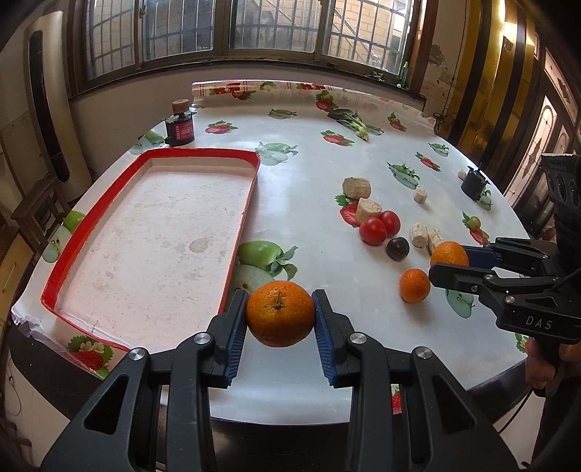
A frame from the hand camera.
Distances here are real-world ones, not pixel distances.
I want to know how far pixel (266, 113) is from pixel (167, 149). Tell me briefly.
It comes to 345 millimetres.
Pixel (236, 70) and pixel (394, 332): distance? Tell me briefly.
My estimate is 1509 millimetres.
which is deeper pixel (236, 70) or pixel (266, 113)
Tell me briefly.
It would be pixel (236, 70).
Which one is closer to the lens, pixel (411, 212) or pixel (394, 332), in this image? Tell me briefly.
Pixel (394, 332) is closer to the camera.
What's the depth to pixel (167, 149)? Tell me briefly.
That's 322 millimetres.
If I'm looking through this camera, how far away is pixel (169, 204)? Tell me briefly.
Looks like 272 millimetres.
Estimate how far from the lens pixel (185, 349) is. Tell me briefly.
The depth is 71 millimetres.
